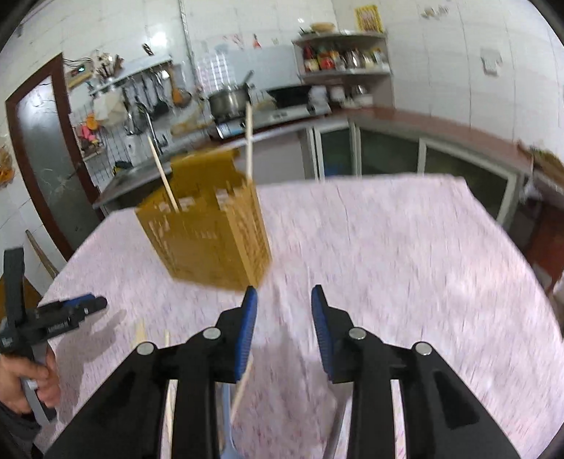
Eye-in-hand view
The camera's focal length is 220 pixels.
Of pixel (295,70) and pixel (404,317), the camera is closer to pixel (404,317).
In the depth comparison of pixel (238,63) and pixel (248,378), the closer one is pixel (248,378).
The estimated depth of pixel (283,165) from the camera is 1.29 m.
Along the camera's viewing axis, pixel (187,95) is 1.21 m out.
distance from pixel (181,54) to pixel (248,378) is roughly 1.72 m
